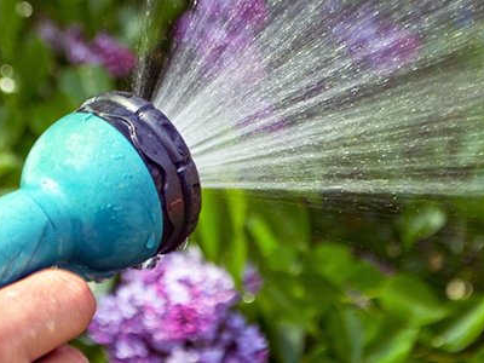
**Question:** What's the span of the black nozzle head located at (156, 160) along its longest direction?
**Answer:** 6.2 centimeters.

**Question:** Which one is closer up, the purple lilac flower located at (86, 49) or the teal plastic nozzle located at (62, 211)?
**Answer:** The teal plastic nozzle.

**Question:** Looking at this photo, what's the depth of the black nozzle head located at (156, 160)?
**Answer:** 35.1 centimeters.

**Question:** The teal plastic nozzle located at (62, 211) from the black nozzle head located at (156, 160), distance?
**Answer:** 4.1 centimeters.

